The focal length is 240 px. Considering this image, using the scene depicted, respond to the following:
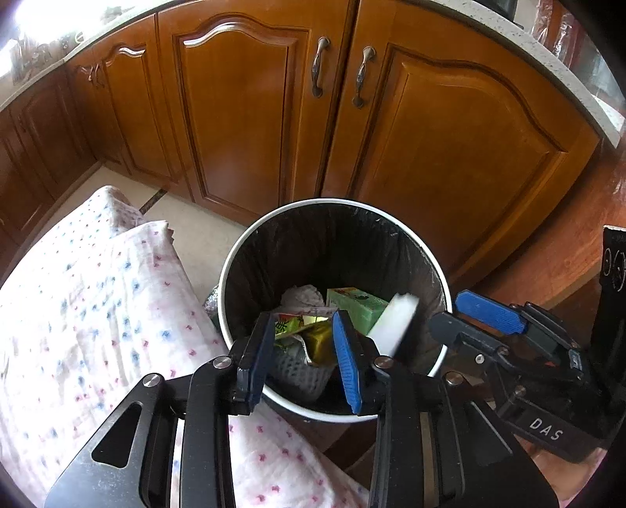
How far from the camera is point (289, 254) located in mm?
264

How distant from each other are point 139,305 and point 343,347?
18.8 cm

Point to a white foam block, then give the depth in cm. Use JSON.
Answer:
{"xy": [393, 324], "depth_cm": 20.9}

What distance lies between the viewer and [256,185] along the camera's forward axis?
596mm

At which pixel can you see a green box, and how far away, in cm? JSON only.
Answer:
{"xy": [354, 303], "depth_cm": 27.3}

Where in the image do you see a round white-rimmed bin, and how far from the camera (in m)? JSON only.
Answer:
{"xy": [235, 250], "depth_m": 0.191}

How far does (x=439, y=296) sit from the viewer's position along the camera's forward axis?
19.7 centimetres

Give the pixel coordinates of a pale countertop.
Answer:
(548,59)

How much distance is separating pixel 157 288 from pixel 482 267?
0.61 metres

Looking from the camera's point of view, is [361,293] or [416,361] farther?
[361,293]

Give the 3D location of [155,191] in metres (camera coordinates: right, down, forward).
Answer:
(-0.659, -0.296, 0.923)

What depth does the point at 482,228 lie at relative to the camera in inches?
14.96

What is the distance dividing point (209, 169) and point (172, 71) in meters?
0.31

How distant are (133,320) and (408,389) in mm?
216

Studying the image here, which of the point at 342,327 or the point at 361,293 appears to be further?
the point at 361,293

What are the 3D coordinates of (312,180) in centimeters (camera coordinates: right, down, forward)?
(2.4, -16.3, 50.0)

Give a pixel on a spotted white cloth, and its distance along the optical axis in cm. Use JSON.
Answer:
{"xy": [98, 297], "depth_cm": 17.9}

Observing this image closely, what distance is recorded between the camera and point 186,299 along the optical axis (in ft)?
0.69

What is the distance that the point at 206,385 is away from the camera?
63 mm

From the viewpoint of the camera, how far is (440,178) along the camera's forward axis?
0.36 meters

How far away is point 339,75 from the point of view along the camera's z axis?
0.978 ft

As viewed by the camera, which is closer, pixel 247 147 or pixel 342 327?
pixel 342 327
